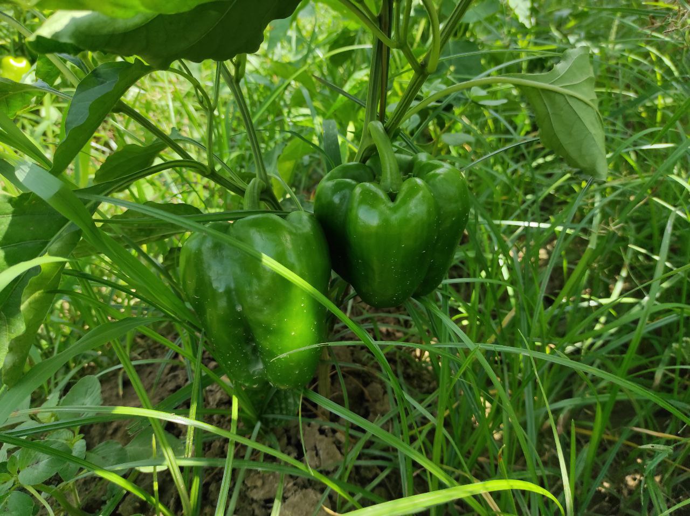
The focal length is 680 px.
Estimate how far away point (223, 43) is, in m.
0.313
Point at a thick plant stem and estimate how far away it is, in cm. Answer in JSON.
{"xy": [250, 132], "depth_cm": 40.0}
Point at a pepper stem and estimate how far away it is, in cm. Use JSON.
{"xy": [386, 159], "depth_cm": 38.2}
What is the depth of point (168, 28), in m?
0.297
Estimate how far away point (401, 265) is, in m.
0.376
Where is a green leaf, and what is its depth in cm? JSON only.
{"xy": [570, 112], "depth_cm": 39.3}
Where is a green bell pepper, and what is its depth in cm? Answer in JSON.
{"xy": [261, 296], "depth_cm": 36.1}
